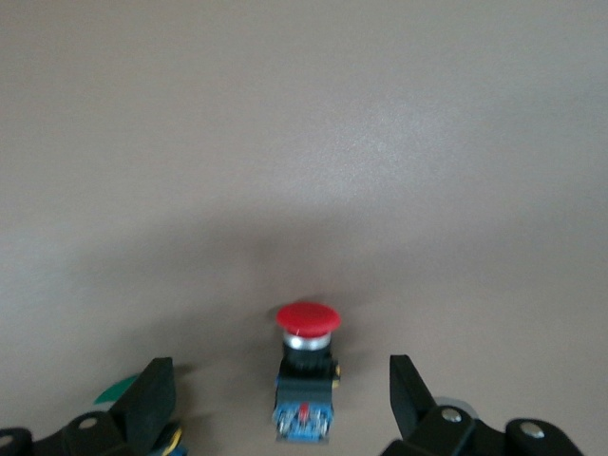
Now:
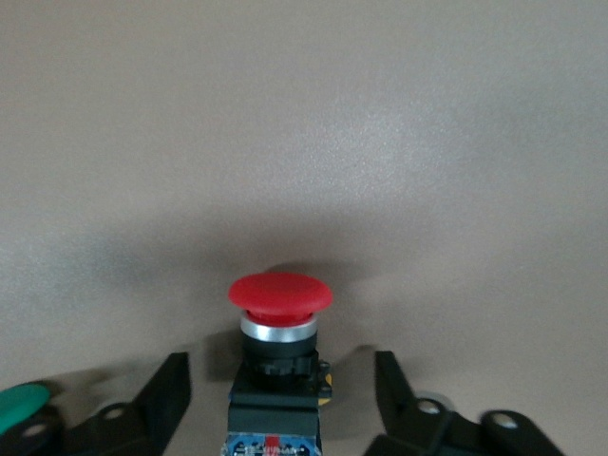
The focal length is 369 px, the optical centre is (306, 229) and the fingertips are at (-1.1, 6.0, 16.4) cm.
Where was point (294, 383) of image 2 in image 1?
[316, 373]
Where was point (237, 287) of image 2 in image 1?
[280, 314]
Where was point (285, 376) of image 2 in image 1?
[311, 370]
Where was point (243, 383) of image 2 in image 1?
[285, 373]
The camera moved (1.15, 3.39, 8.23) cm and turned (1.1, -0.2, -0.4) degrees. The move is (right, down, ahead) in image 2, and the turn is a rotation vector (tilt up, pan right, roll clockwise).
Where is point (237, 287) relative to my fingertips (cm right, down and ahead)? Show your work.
Same point in image 1: (280, 314)
Lens distortion: small
With the camera's turn undone = (280, 314) rotated by (-1.1, 0.2, 0.4) degrees = (281, 321)
Disparity in x = 281 - 237 = 44 px
Pixels from centre = 281 - 306 = -25 px
Depth = (focal length * move right - pixels from centre * move ahead) / disparity = (369 * 1.15 - (-25) * 8.23) / 44 = (424.35 - (-205.75)) / 44 = 630.1 / 44 = 14.3 cm
Right of the camera = (x - centre x) * depth / focal length = (237 - 306) * 14.3 / 369 = -2.7 cm
Down from the camera = (y - centre y) * depth / focal length = (287 - 229) * 14.3 / 369 = 2.2 cm
Offset = (right, down, depth) - fingertips = (-2.7, 2.2, 14.3) - (-1.1, 6.0, 16.4) = (-1.6, -3.8, -2.1) cm
Would the fingertips close on that exact spot? no
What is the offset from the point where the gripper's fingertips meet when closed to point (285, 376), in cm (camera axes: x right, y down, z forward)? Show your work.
Same point in image 1: (311, 370)
Lens distortion: small
With the camera's turn undone = (311, 370) rotated by (-1.1, 0.2, 0.4) degrees = (311, 378)
Disparity in x = 311 - 285 = 26 px
Pixels from centre = 311 - 306 = 5 px
Depth = (focal length * move right - pixels from centre * move ahead) / disparity = (369 * 1.15 - 5 * 8.23) / 26 = (424.35 - 41.15) / 26 = 383.2 / 26 = 14.7 cm
Right of the camera = (x - centre x) * depth / focal length = (285 - 306) * 14.7 / 369 = -0.8 cm
Down from the camera = (y - centre y) * depth / focal length = (376 - 229) * 14.7 / 369 = 5.9 cm
Offset = (right, down, depth) - fingertips = (-0.8, 5.9, 14.7) - (-1.1, 6.0, 16.4) = (0.3, -0.1, -1.7) cm
Would the fingertips close on that exact spot? yes
